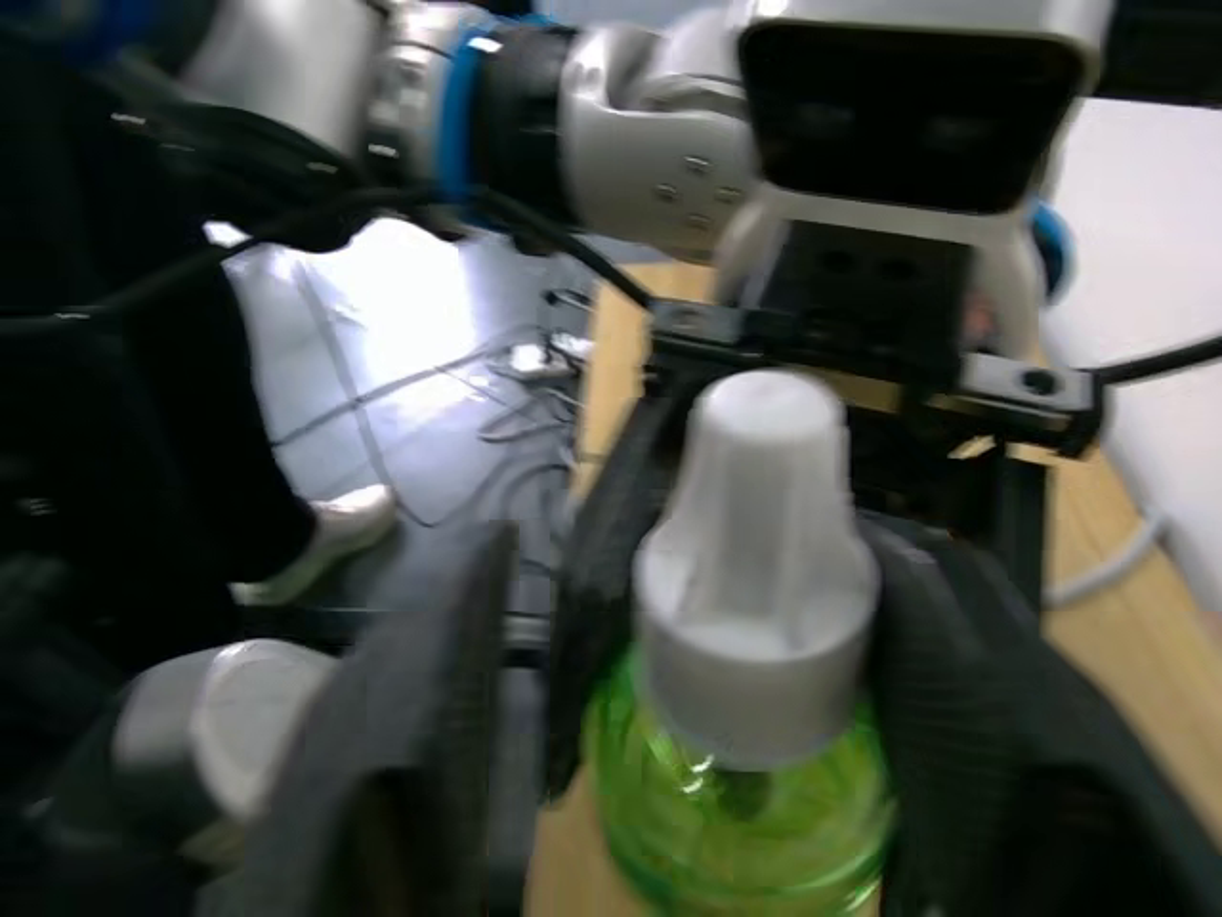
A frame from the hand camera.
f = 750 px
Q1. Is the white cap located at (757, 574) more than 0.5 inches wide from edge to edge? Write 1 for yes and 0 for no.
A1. 1

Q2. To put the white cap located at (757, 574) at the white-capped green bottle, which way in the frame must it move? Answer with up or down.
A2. down

